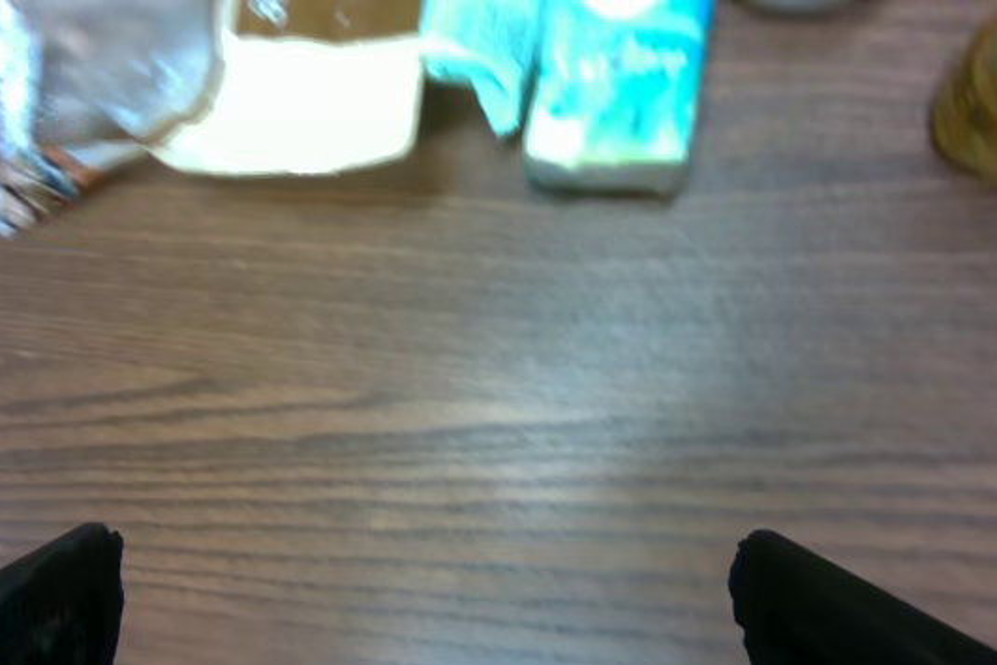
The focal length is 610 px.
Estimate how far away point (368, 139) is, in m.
0.193
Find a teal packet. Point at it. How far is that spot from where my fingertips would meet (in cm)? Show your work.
Where the fingertips would meet: at (442, 559), depth: about 9.5 cm
Teal packet: at (613, 113), depth: about 18.7 cm
Ahead = object depth - fingertip depth = 18.7 - 9.5 = 9.2 cm
Right of the fingertips: about 5.3 cm
Down from the fingertips: about -10.3 cm
Straight-line distance = sqrt(ahead^2 + right^2 + down^2) = sqrt(9.2^2 + 5.3^2 + (-10.3)^2) = 14.8 cm
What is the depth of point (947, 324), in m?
0.177
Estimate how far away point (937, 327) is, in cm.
17.8
